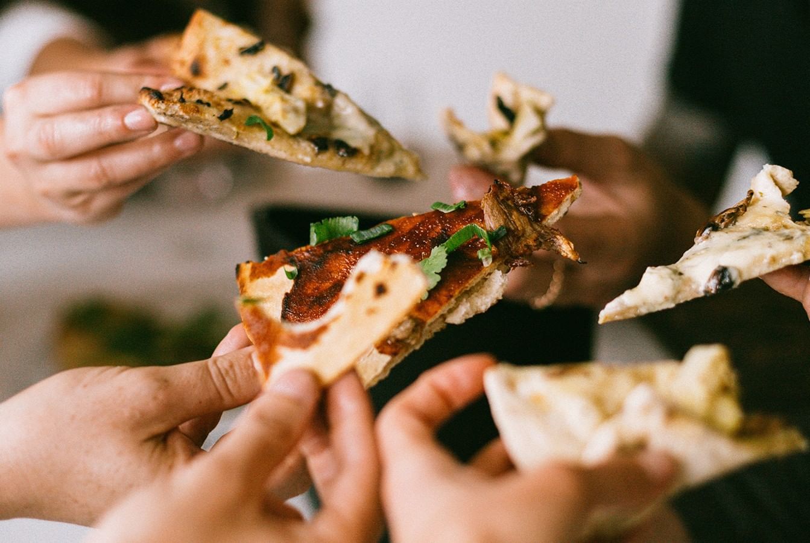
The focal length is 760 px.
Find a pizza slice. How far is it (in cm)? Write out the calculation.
Pixel: (431, 242)
Endpoints: (241, 315), (576, 196)
Size in the image = √((576 − 241)² + (315 − 196)²) = 356 px
Physical size ≈ 15.5 cm
Depth = focal length × physical size / size in the image = 760 × 15.5 / 356 = 33.1 cm
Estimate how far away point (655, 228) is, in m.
0.447
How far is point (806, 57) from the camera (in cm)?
48.5
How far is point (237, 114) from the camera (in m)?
0.377
